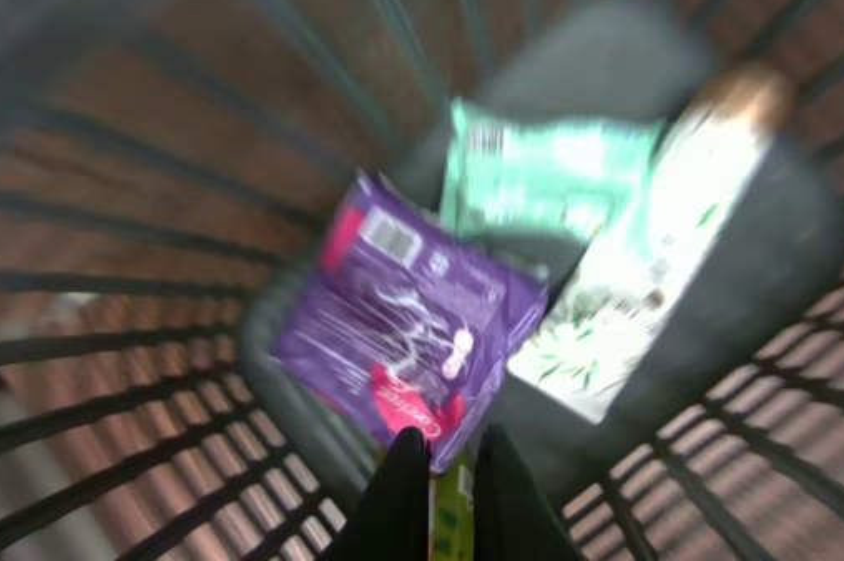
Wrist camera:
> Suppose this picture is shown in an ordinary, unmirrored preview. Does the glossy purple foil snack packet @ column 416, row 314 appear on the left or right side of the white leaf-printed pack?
left
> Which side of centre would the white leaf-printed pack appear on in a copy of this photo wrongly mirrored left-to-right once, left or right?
left
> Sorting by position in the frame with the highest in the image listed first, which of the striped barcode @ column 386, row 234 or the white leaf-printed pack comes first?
the striped barcode
